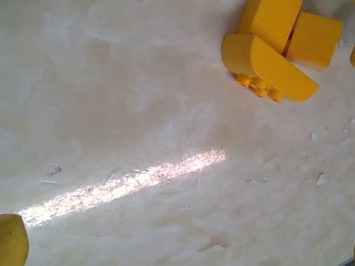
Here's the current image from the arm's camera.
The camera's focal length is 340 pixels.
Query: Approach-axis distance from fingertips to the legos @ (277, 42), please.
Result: Approx. 15.1 cm.
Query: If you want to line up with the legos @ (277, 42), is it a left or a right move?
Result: Right.
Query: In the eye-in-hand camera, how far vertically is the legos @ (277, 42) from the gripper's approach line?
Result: Up by 1.4 cm.
